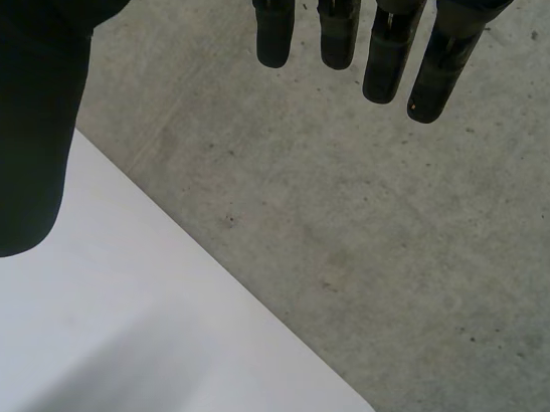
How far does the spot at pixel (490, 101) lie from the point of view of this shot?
0.598 meters, roughly.

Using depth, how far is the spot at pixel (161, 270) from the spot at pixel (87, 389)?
My estimate is 0.240 meters.

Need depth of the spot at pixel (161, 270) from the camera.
Roughly 0.568 meters.

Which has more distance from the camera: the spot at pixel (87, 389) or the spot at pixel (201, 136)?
Looks like the spot at pixel (201, 136).

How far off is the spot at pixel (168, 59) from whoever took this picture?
Estimated at 0.686 meters.

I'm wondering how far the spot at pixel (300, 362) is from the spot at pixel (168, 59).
I get 0.559 meters.

